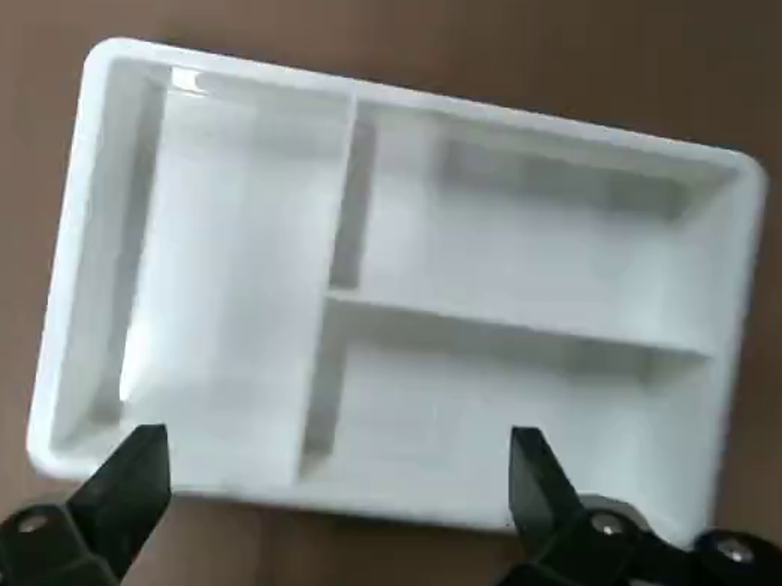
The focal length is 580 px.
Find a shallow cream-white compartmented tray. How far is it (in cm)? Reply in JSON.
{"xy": [393, 292], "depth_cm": 22.8}
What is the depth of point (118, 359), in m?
0.217
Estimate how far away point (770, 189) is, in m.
0.242
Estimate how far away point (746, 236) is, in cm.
20.6
